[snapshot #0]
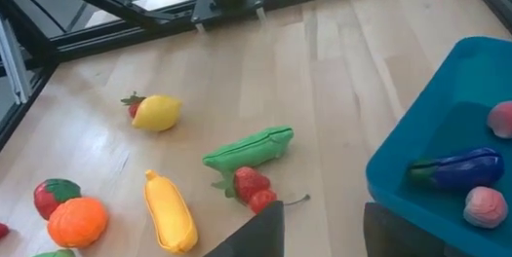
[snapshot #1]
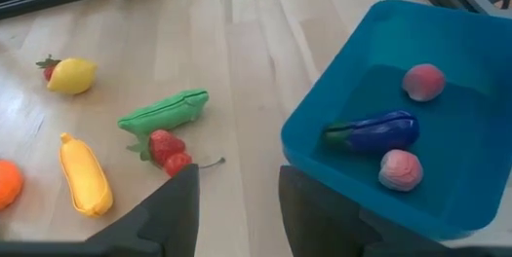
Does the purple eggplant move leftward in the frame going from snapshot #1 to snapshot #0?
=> no
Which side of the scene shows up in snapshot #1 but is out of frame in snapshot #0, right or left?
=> right
